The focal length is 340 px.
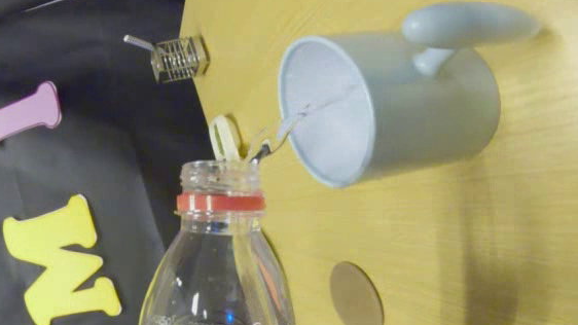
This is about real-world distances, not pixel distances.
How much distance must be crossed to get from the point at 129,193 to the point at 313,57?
735 mm

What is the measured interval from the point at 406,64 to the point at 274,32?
0.878ft

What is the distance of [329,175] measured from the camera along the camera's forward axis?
13.6 cm

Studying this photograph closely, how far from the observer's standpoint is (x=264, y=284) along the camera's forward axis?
0.098 metres

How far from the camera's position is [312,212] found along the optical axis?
0.425 m

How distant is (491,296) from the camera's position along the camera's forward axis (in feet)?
0.570

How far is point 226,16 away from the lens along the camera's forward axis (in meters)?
0.446

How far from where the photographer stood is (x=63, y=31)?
2.526 feet

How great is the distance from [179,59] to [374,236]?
481mm

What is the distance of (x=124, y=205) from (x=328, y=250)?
54.5 centimetres

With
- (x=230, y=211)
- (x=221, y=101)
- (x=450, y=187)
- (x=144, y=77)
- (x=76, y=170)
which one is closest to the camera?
(x=230, y=211)

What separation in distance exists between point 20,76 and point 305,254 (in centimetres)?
93.2

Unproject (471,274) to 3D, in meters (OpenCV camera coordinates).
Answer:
(0.127, 0.076, 0.192)

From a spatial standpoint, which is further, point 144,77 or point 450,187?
point 144,77

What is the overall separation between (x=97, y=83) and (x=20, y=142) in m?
0.278

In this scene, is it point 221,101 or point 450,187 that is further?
point 221,101

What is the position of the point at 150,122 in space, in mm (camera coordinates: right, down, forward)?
(-335, -123, 784)

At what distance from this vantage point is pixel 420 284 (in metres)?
0.247

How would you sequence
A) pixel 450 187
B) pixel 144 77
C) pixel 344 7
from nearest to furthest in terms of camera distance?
pixel 450 187 < pixel 344 7 < pixel 144 77

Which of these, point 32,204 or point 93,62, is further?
point 93,62

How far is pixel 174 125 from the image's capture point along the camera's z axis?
0.796 metres

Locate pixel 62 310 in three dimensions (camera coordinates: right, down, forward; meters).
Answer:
(-0.568, 0.419, 0.633)

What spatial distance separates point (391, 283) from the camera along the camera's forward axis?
0.287 metres
